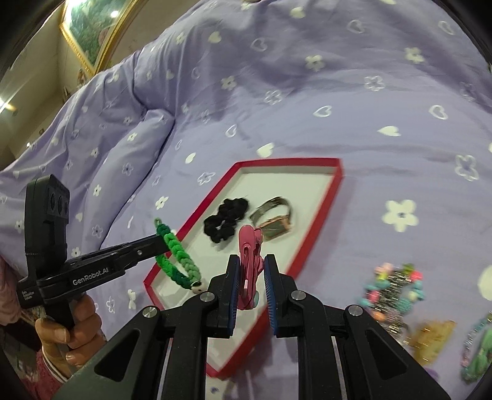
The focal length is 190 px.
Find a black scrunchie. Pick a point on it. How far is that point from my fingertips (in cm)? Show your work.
Where the fingertips would meet: at (251, 263), depth ≈ 12.9 cm
Black scrunchie: at (219, 227), depth ≈ 26.9 cm
Forward = object depth − fingertip depth = 26.9 − 12.9 = 14.0 cm
Right of the fingertips ≈ -4.5 cm
Down from the fingertips ≈ -1.3 cm
Total distance = √(forward² + right² + down²) = √(14.0² + (-4.5)² + (-1.3)²) = 14.8 cm
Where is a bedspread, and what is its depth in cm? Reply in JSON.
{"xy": [383, 86], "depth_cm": 24.9}
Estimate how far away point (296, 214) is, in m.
0.239
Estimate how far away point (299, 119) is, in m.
0.346
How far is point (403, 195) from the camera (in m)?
0.166
